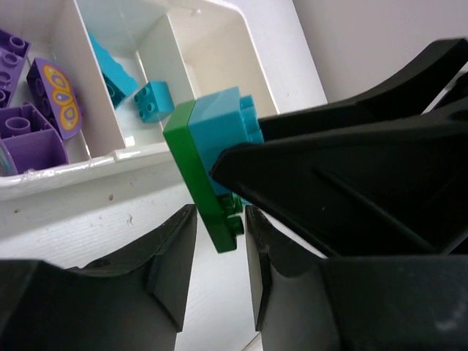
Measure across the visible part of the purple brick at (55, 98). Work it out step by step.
True size ≈ 6.2 cm
Edge pixels: (35, 58), (73, 135)
Size in pixels = √((73 - 35)² + (135 - 58)²) = 86 px
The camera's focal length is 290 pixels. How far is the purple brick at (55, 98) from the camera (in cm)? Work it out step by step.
Depth = focal length × true size / size in pixels = 290 × 6.2 / 86 = 20.9 cm
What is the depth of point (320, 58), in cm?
70.1
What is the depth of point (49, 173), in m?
0.148
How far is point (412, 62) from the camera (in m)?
0.142
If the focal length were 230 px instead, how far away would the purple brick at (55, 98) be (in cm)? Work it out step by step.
Depth = focal length × true size / size in pixels = 230 × 6.2 / 86 = 16.6 cm
